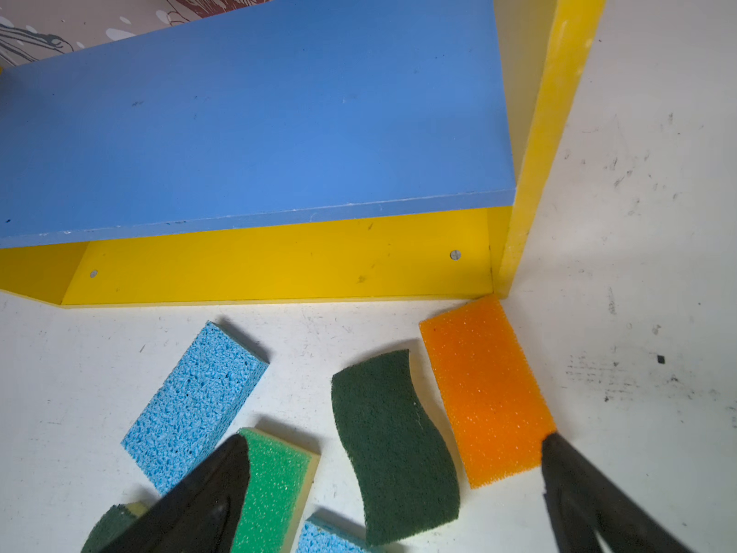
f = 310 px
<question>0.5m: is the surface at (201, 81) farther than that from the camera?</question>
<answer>No</answer>
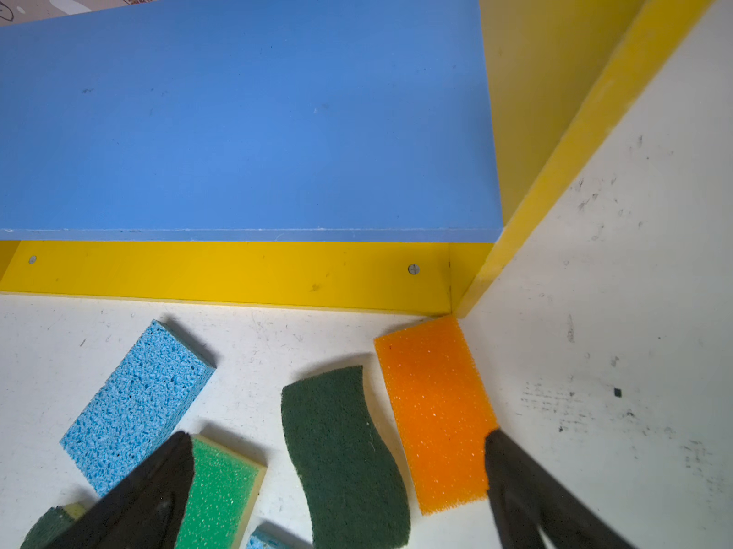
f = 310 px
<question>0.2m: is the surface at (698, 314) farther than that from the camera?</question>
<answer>Yes</answer>
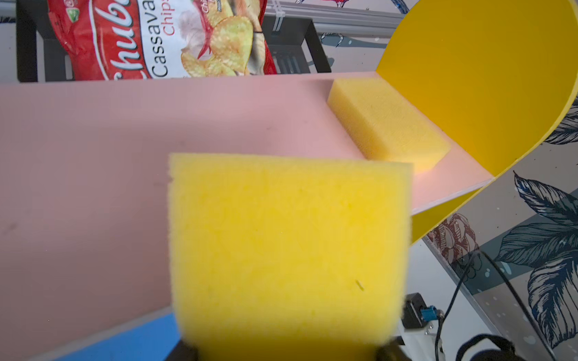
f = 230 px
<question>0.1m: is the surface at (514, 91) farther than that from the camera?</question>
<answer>Yes</answer>
